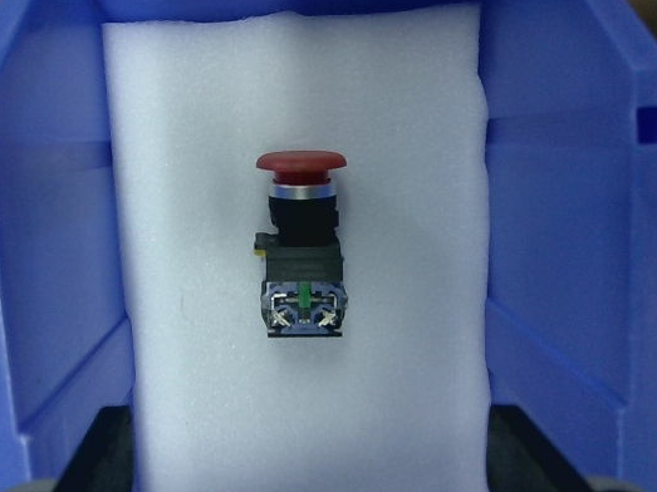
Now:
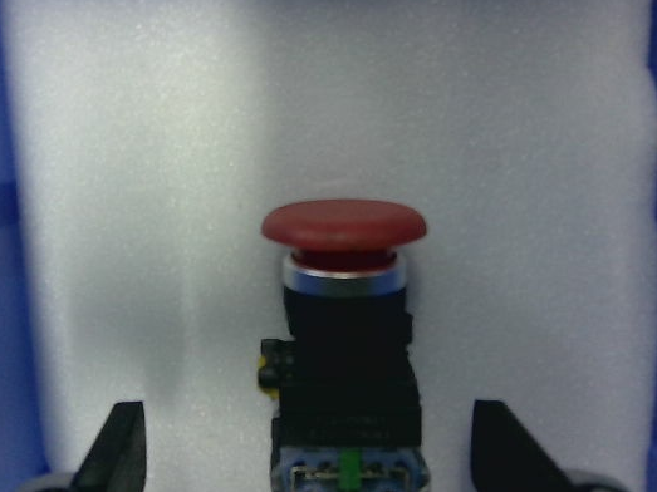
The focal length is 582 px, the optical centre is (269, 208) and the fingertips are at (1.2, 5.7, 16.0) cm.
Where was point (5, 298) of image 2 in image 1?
[106, 208]
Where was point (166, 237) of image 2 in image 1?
[200, 173]
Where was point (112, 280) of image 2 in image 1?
[167, 199]
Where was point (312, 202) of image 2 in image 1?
[285, 151]
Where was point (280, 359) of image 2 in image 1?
[266, 240]
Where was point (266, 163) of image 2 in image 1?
[259, 130]
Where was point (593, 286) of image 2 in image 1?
[449, 202]
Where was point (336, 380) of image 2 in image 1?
[297, 246]
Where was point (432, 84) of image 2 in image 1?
[355, 84]
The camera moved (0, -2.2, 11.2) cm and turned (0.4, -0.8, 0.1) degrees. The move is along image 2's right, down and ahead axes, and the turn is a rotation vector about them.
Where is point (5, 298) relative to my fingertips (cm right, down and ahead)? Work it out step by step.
Match in image 1: (106, 208)
Lens distortion: small
Without the rotation = (106, 208) rotated by (-0.4, 0.8, -0.1) degrees = (115, 212)
Disparity in x = 115 − 5 = 110 px
Pixels from centre = 115 − 269 = -154 px
Depth = (focal length × move right − pixels from centre × move ahead) ÷ disparity = (582 × 0 − (-154) × 11.2) ÷ 110 = (0 − (-1724.8)) ÷ 110 = 1724.8 ÷ 110 = 15.7 cm
Right of the camera = (x − centre x) × depth ÷ focal length = (5 − 269) × 15.7 ÷ 582 = -7.1 cm
Down from the camera = (y − centre y) × depth ÷ focal length = (298 − 208) × 15.7 ÷ 582 = 2.4 cm
From the fingertips = (right, down, depth) − fingertips = (-7.1, 2.4, 15.7) − (1.2, 5.7, 16.0) = (-8.3, -3.3, -0.3) cm
Between the fingers? no
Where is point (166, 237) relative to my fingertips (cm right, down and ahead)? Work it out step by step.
Match in image 1: (200, 173)
Lens distortion: small
Without the rotation = (200, 173) rotated by (-0.4, 0.8, -0.1) degrees = (208, 177)
Disparity in y = 177 − 237 = -60 px
Pixels from centre = 177 − 208 = -31 px
Depth = (focal length × move down − pixels from centre × move ahead) ÷ disparity = (582 × (-2.2) − (-31) × 11.2) ÷ (-60) = (-1280.4 − (-347.2)) ÷ (-60) = -933.2 ÷ (-60) = 15.6 cm
Right of the camera = (x − centre x) × depth ÷ focal length = (166 − 269) × 15.6 ÷ 582 = -2.8 cm
Down from the camera = (y − centre y) × depth ÷ focal length = (237 − 208) × 15.6 ÷ 582 = 0.8 cm
From the fingertips = (right, down, depth) − fingertips = (-2.8, 0.8, 15.6) − (1.2, 5.7, 16.0) = (-4.0, -4.9, -0.4) cm
Between the fingers? no
